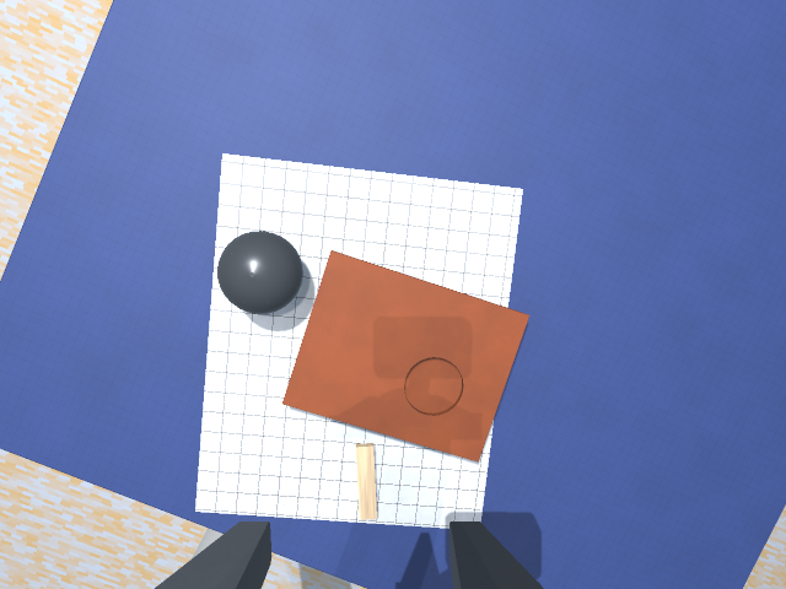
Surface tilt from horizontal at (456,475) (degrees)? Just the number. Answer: 0
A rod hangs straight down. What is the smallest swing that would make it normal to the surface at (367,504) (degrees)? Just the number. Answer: 0
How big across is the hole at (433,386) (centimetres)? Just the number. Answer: 5.2
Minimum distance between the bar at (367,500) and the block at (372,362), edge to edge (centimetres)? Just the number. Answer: 1.8
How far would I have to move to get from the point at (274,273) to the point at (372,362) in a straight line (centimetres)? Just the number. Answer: 11.5
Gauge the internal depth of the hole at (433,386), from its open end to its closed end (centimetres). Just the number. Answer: 0.7
